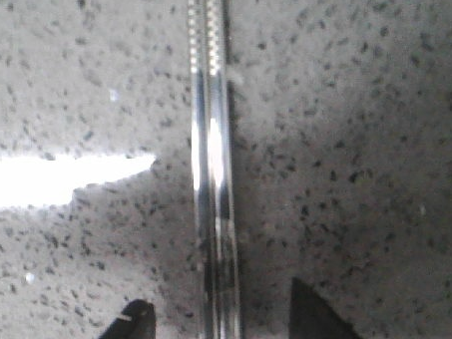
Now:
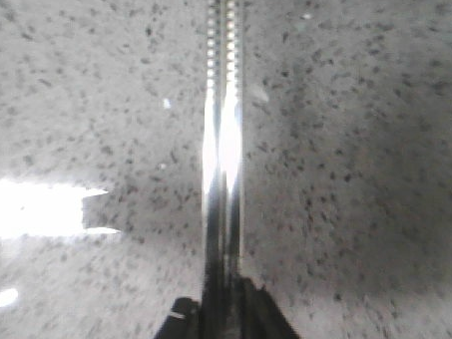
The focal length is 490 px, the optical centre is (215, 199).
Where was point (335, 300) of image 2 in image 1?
hidden
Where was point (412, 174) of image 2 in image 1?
[439, 169]
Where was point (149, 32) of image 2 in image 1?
[82, 3]
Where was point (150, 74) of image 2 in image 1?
[89, 58]
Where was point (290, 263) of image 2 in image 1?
[285, 286]
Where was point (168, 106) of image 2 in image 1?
[116, 98]
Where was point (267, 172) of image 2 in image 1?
[249, 176]
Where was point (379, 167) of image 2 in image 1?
[394, 160]
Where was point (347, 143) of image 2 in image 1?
[350, 132]
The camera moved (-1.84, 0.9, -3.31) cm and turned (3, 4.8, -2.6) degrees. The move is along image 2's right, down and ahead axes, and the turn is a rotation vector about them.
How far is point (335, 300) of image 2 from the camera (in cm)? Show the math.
Match in image 1: hidden, so can't triangulate
Depth ≈ 16.6 cm
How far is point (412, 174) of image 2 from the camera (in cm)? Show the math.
Match in image 1: (439, 169)
Lens distortion: small
Without the rotation = (439, 169) rotated by (-3, -4.8, 2.6) degrees = (391, 204)
Shift in y = 204 - 174 = 30 px
Pixels from centre = 204 - 199 = 5 px
Depth = (focal length × move down - pixels from centre × move ahead) / shift = (490 × 0.9 - 5 × (-3.31)) / 30 = (441 - (-16.55)) / 30 = 457.55 / 30 = 15.3 cm
